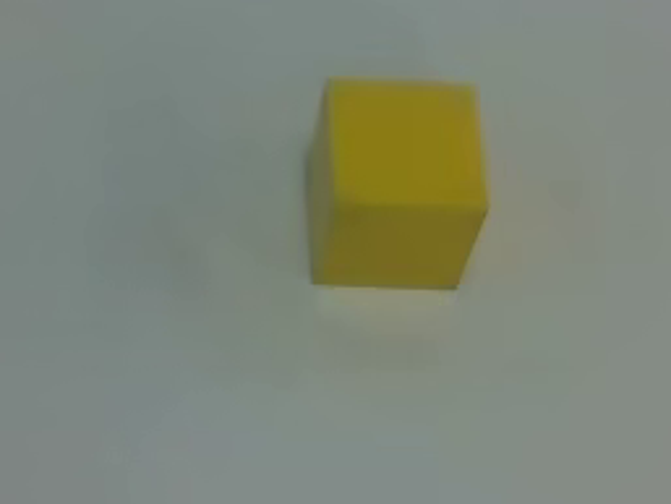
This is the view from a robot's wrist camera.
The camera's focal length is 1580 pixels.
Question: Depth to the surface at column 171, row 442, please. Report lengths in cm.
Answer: 40.2 cm

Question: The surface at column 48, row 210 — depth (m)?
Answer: 0.436 m

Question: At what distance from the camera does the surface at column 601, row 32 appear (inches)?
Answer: 19.5 in

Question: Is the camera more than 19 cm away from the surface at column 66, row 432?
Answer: yes

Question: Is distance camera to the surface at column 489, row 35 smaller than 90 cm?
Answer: yes

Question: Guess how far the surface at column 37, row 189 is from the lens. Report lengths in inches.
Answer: 17.3 in

